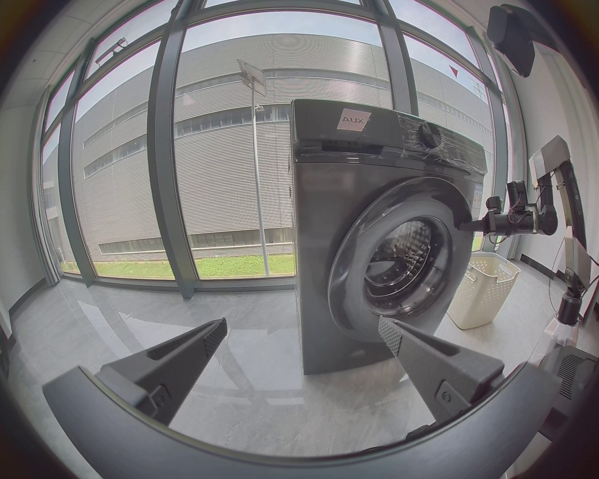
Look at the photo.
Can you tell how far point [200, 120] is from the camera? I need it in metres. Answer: 0.730
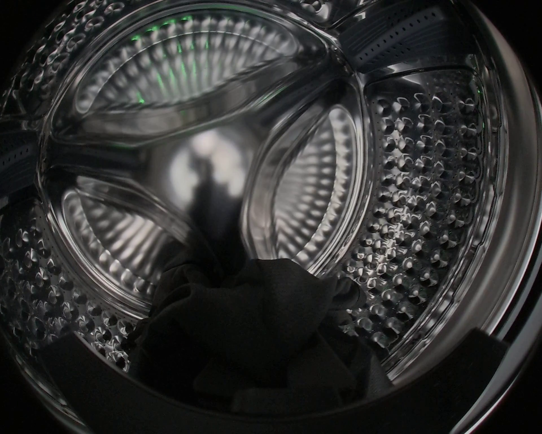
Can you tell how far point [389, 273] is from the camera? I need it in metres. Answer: 0.178
